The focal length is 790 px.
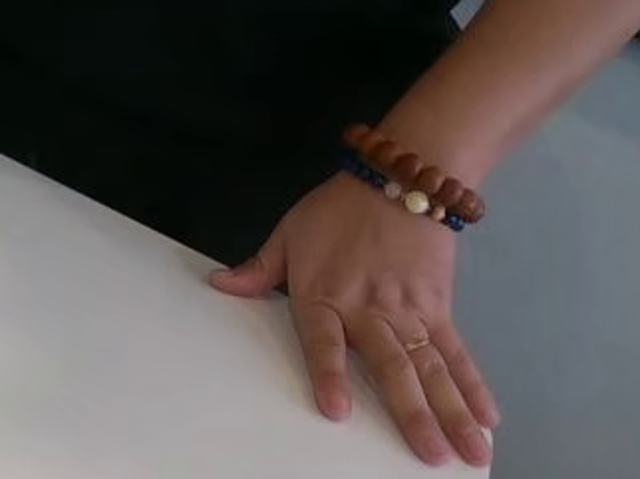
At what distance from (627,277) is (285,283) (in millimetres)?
922

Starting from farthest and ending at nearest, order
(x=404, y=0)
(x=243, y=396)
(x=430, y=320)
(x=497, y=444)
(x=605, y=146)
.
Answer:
(x=497, y=444), (x=605, y=146), (x=404, y=0), (x=430, y=320), (x=243, y=396)

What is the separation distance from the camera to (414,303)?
43.5cm

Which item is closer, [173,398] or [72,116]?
[173,398]

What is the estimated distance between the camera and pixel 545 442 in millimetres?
1359

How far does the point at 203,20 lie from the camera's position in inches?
19.02

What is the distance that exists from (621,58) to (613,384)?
1.682ft

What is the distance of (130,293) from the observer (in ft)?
1.306

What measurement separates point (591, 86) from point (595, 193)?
159 millimetres

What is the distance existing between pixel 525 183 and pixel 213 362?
3.110 feet

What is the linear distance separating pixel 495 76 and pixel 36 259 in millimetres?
267

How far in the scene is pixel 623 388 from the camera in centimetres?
129.9

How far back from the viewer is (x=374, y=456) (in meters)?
0.355

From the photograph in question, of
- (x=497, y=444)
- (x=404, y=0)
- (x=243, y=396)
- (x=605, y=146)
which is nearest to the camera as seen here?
(x=243, y=396)

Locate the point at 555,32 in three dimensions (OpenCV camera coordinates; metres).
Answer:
(0.129, -0.113, 0.454)

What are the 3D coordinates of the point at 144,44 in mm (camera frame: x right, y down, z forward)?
(-110, -121, 490)

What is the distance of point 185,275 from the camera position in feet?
1.451

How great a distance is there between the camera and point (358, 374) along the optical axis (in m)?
0.414

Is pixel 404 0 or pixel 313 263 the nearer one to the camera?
pixel 313 263

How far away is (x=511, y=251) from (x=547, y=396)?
0.264m

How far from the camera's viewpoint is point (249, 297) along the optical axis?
447 mm

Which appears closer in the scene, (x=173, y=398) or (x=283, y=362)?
(x=173, y=398)

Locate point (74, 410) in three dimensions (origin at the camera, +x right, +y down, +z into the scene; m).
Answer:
(-0.097, 0.067, 0.299)
